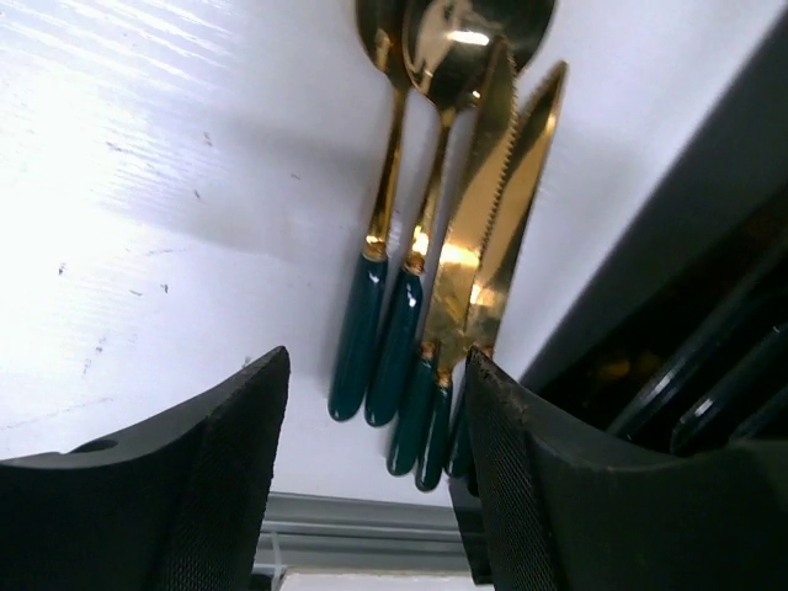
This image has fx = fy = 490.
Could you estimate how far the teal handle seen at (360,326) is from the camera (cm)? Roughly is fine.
18cm
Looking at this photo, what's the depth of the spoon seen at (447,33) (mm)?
130mm
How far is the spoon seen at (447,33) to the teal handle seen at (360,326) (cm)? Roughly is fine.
10cm
